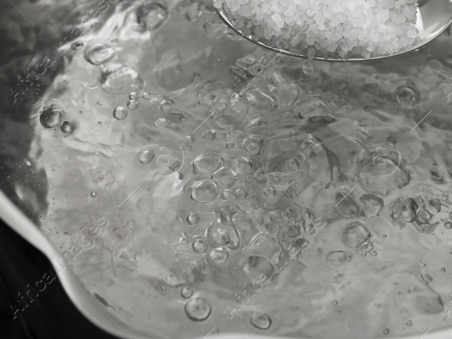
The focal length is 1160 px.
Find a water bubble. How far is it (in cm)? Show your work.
Location: (381, 171)
Edge pixels: (358, 161), (408, 182)
Apparent size = sqrt((408 - 358)^2 + (182 - 161)^2) = 54 px
Actual size: about 1.5 cm
Distance from the camera = focal length * actual size / apparent size = 1160 * 1.5 / 54 = 32.2 cm
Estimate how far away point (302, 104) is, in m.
0.337
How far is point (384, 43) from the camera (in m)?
0.310
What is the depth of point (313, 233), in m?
0.307
